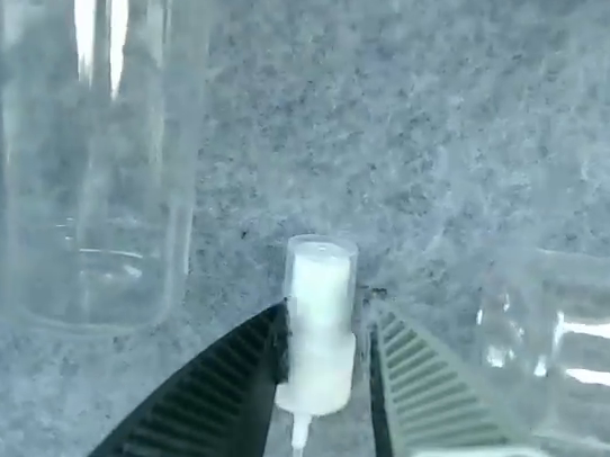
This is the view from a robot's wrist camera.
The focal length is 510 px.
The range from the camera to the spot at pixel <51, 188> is 133 mm.
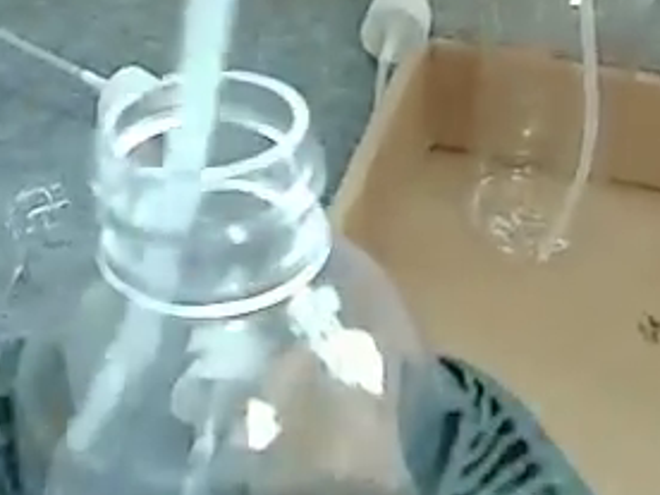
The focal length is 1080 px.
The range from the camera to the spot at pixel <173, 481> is 108 mm.
